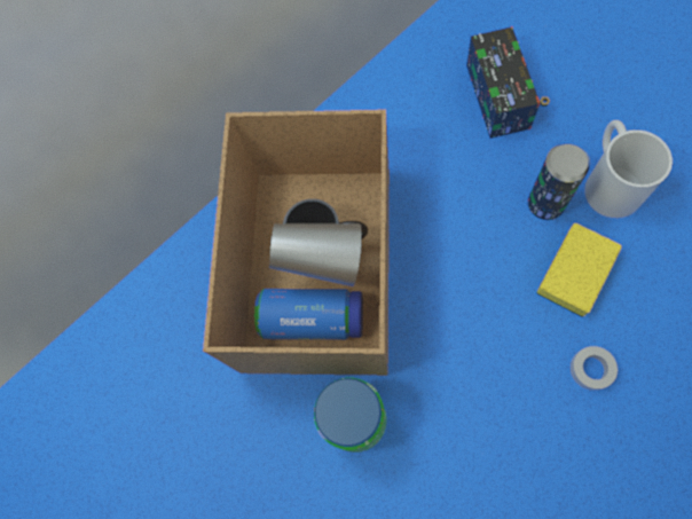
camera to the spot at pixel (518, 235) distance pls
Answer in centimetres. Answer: approximately 89.1 cm
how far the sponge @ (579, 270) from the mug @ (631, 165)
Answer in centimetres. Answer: approximately 18.1 cm
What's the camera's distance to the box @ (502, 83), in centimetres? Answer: approximately 88.7 cm
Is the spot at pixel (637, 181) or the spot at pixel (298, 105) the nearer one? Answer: the spot at pixel (637, 181)
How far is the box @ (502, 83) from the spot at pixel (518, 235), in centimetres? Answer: approximately 21.4 cm
